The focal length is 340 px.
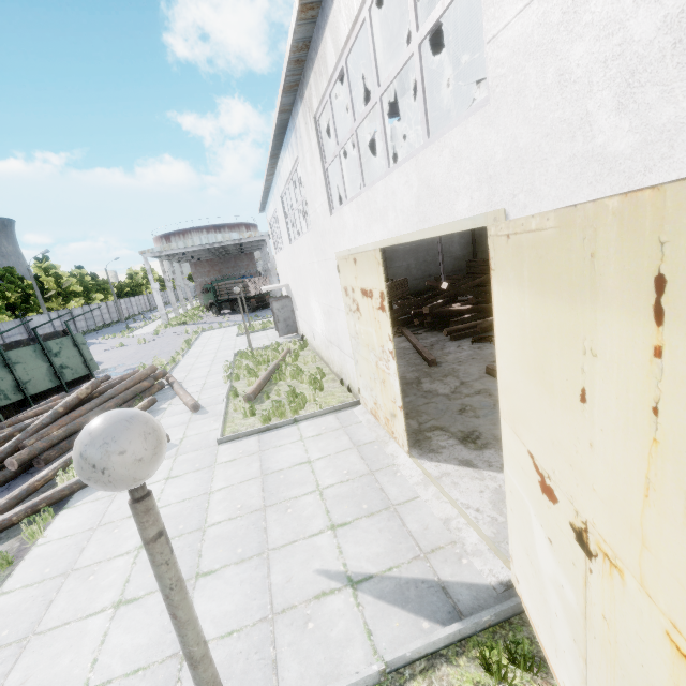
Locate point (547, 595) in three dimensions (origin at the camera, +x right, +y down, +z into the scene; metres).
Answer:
(1.69, 2.09, 2.85)

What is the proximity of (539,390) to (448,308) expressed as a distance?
13.0 m

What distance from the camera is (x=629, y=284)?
141 cm

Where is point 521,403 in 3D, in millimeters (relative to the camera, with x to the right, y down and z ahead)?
(1446, 491, 2779)

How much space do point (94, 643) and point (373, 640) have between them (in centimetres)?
337

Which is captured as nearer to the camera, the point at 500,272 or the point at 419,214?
the point at 500,272

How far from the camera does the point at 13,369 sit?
551 inches

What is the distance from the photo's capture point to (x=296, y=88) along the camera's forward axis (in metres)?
8.19

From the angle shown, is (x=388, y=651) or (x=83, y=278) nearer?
(x=388, y=651)

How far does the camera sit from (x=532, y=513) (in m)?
2.91

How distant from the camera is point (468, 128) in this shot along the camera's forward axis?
3057mm

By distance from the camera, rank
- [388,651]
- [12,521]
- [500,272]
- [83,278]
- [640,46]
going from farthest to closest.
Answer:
[83,278], [12,521], [388,651], [500,272], [640,46]

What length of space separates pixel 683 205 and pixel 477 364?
32.4ft

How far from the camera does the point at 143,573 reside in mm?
5012

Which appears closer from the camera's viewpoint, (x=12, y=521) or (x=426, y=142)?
(x=426, y=142)

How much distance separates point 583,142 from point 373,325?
476 cm

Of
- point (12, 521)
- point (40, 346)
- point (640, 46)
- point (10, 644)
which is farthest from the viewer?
point (40, 346)

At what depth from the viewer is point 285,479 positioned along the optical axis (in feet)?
21.8

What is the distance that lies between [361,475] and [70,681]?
14.5 feet

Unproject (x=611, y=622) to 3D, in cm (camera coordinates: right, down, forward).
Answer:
(151, 157, 192)

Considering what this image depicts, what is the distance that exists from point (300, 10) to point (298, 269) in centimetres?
954

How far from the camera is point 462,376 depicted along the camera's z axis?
978 centimetres

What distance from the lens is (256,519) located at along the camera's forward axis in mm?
5711
